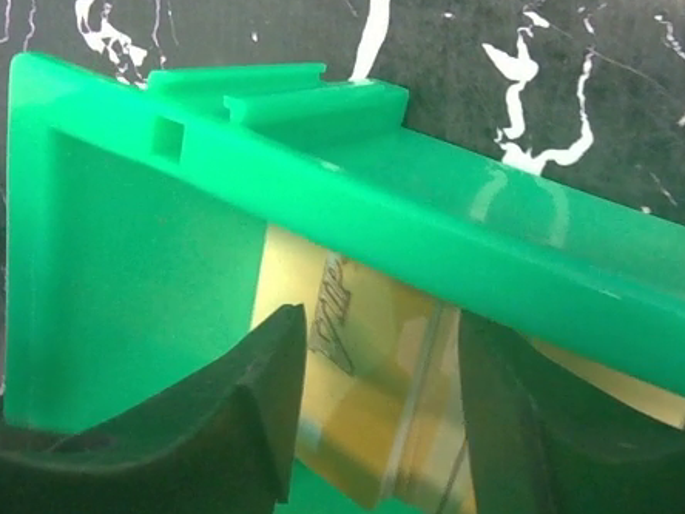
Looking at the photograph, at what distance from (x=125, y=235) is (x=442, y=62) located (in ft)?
0.27

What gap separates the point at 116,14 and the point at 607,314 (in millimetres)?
176

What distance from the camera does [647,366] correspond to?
83 mm

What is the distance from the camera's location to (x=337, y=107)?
132mm

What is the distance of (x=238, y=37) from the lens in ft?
0.60

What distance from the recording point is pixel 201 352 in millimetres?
177

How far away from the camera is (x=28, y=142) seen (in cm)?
12.3

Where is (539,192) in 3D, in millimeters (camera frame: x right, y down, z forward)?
(42, -14, 139)

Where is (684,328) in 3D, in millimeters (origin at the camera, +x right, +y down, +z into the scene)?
(41, 9, 78)

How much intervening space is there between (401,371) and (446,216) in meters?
0.08

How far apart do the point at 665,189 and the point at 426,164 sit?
0.05m

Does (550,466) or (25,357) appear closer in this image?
(550,466)

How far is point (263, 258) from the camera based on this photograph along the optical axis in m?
0.18

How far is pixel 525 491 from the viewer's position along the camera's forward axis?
0.240 feet

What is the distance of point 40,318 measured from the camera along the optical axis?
0.14 meters

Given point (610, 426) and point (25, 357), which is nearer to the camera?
point (610, 426)

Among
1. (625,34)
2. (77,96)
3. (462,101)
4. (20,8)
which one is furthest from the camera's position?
(20,8)

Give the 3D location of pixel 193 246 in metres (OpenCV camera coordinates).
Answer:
(-0.034, -0.003, 0.158)

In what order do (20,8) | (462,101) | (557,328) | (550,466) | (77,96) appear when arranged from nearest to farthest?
(550,466) → (557,328) → (77,96) → (462,101) → (20,8)

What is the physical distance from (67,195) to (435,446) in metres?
0.10

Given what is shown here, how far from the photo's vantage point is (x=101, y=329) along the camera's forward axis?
0.15 meters

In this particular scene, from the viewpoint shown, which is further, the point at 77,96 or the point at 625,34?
the point at 625,34
